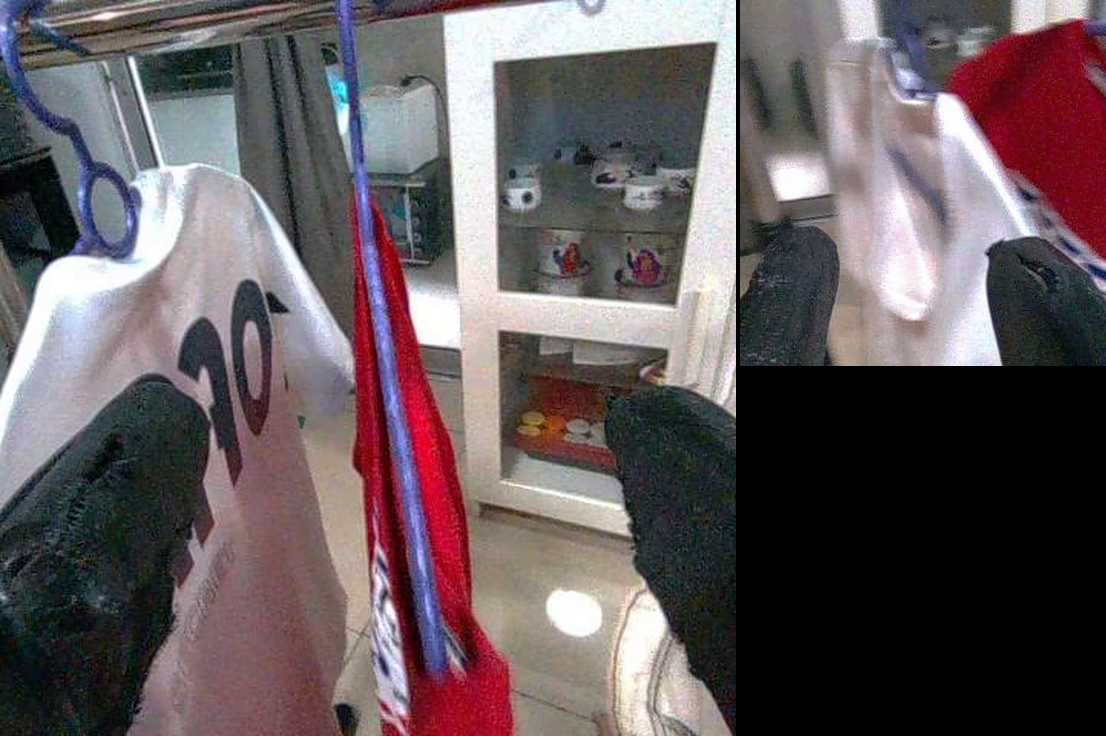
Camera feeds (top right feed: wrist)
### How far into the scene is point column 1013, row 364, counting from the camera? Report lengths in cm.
8.9cm

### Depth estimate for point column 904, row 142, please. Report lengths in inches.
15.4in

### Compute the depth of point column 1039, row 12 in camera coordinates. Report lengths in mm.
953mm

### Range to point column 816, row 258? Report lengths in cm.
8.4cm

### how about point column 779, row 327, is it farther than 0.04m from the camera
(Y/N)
Y

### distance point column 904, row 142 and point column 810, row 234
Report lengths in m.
0.301m

